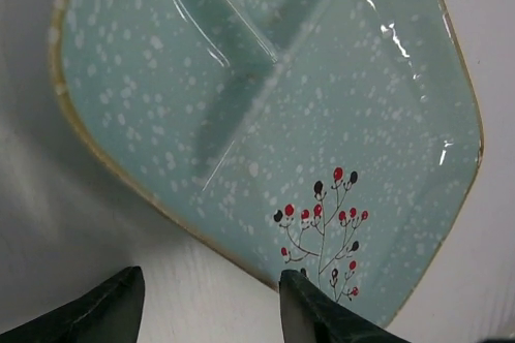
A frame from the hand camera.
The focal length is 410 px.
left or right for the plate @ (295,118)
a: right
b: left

a

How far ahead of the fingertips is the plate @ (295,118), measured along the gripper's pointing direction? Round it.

2 inches

